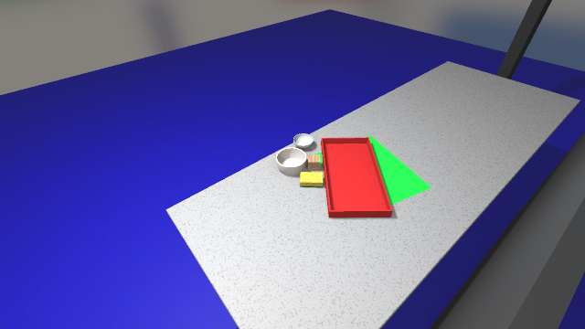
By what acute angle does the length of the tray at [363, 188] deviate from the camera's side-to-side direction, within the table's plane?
approx. 89 degrees
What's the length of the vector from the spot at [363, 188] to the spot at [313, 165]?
approx. 21 cm
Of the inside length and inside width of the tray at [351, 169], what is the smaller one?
approx. 20 cm
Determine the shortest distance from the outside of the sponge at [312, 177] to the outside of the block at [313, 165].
approx. 3 cm
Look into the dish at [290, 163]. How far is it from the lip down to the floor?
approx. 5 cm
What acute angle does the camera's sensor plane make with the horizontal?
approx. 48 degrees
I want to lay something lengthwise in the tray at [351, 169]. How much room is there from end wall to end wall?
approx. 40 cm
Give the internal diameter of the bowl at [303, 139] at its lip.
approx. 9 cm
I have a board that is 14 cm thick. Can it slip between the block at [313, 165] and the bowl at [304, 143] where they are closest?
no
